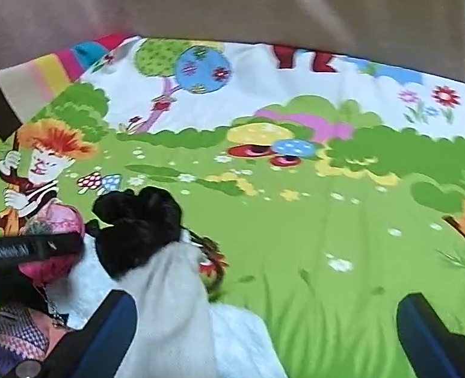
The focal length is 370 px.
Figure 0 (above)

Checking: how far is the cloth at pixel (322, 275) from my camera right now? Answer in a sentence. The cloth at pixel (322, 275) sits about 32.8 cm away.
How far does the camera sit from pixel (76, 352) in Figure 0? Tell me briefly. Maybe 8.5 cm.
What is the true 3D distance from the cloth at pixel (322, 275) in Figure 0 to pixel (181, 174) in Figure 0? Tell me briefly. Close to 21.2 cm.
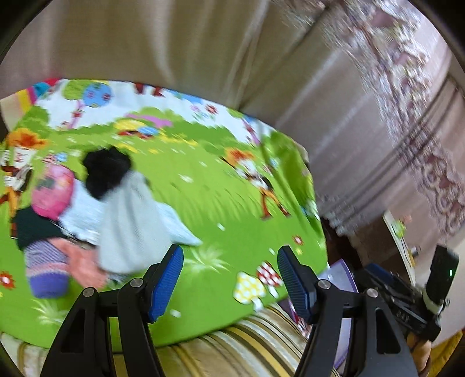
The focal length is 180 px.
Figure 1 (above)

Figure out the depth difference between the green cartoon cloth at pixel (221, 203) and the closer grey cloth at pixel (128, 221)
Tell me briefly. Something like 19.0 cm.
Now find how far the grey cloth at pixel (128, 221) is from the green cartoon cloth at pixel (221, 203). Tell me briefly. Looks like 21.5 cm.
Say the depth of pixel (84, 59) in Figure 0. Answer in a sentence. Pixel (84, 59) in Figure 0 sits about 58.2 cm away.
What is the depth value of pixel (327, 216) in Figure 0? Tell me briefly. Roughly 38.1 cm.
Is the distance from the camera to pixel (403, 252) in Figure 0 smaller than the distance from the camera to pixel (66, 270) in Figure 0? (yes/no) no
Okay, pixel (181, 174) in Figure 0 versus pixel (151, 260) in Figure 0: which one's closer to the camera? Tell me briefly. Looks like pixel (151, 260) in Figure 0.
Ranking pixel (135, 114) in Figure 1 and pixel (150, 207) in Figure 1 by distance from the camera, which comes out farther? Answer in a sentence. I think pixel (135, 114) in Figure 1.
